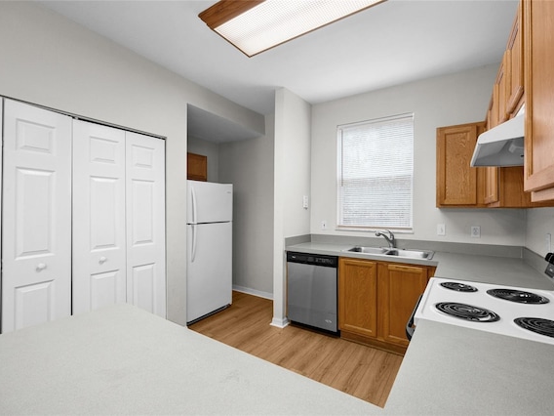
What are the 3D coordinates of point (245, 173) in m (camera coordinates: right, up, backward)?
(-0.50, 0.55, -4.31)

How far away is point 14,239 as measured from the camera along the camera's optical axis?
177cm

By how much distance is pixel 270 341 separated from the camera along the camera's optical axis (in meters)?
2.70

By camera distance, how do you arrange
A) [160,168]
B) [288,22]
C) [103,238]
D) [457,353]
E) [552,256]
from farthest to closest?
[160,168] → [103,238] → [288,22] → [552,256] → [457,353]

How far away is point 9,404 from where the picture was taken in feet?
1.77

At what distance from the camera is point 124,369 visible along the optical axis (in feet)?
2.11

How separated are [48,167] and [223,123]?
2036 mm

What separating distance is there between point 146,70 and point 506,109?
9.10ft

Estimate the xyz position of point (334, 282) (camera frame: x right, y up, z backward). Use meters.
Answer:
(0.59, -0.77, -2.74)

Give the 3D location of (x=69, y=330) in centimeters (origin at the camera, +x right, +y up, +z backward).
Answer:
(-65, -39, -87)

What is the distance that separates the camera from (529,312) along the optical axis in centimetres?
112

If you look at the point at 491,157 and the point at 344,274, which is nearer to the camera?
the point at 491,157

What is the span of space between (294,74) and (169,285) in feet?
8.17

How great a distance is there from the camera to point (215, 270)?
332 centimetres

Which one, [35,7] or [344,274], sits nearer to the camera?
[35,7]

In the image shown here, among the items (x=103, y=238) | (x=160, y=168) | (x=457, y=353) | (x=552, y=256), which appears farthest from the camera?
(x=160, y=168)

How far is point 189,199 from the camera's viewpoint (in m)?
2.96

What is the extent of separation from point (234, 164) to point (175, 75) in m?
1.82

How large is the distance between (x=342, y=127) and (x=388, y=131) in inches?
22.3

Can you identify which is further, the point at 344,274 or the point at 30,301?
the point at 344,274

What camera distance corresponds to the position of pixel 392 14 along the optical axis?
1862mm

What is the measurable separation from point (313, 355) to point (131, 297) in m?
1.70

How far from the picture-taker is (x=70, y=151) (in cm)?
202
